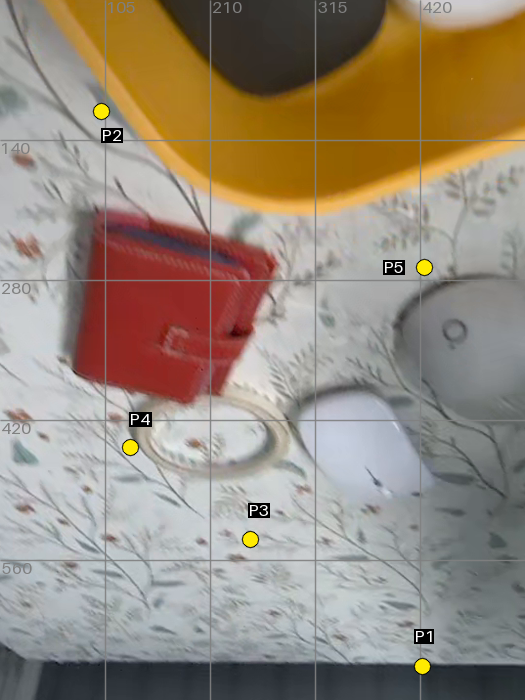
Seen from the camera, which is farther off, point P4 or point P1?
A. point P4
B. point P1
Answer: B
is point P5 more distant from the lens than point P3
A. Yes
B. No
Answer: B
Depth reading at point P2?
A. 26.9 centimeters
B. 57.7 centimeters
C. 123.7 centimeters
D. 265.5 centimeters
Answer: A
